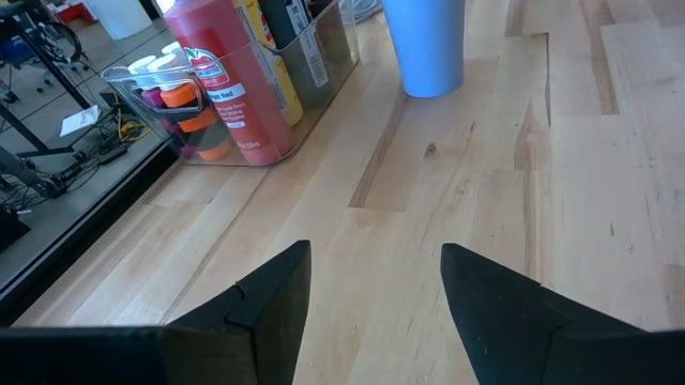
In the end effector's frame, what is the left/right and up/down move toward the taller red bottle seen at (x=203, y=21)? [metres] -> The sideways and vertical offset from the gripper's axis to the taller red bottle seen at (x=203, y=21) is 0.106 m left and 0.087 m up.
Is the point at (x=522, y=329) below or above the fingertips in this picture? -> In the picture, the point at (x=522, y=329) is below the fingertips.
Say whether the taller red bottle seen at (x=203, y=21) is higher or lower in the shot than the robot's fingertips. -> The taller red bottle seen at (x=203, y=21) is higher in the shot.
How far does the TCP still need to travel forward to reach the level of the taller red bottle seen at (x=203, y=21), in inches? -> 6.3 in more.
